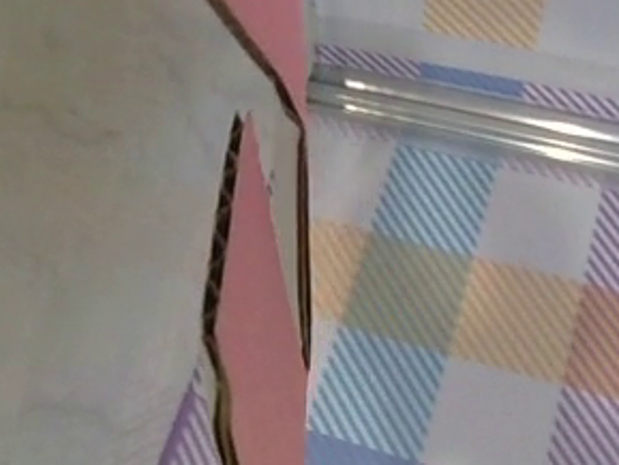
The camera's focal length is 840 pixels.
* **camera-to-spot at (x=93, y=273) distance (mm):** 386
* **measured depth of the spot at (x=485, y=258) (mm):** 692
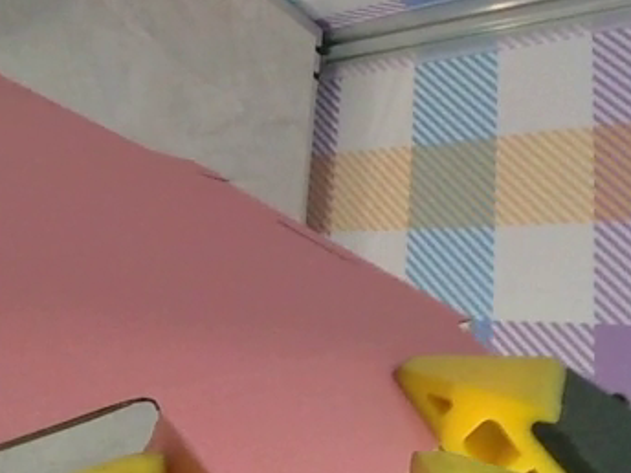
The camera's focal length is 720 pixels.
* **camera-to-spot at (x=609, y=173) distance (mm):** 638
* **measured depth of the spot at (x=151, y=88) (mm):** 528
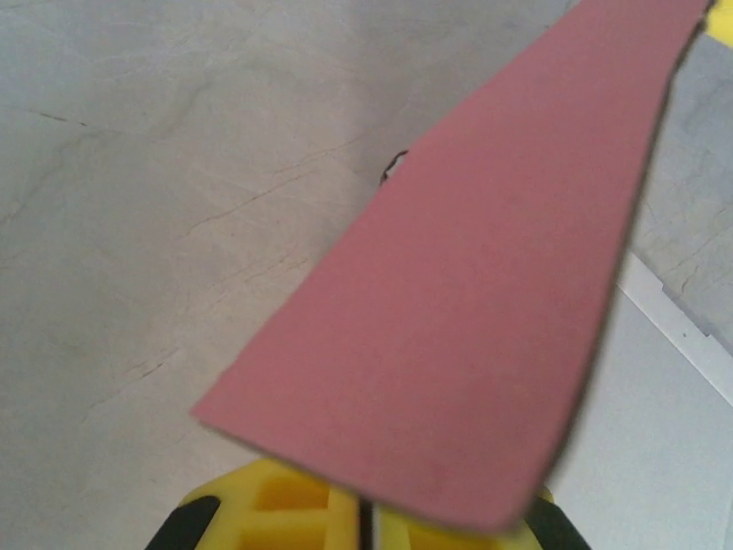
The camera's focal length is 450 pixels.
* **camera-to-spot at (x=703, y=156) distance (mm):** 325
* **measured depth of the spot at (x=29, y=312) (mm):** 163
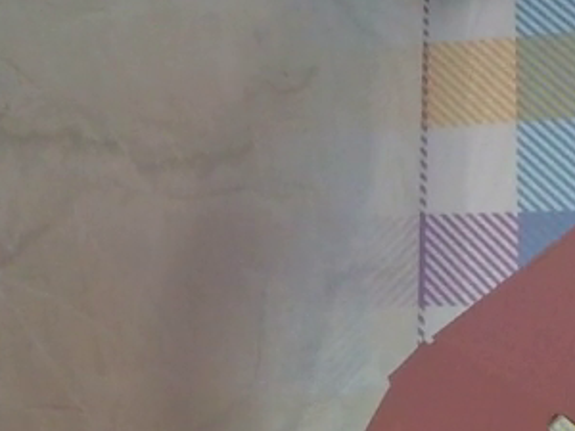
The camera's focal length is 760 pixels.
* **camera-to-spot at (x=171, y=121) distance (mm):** 298
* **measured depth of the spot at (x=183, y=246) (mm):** 303
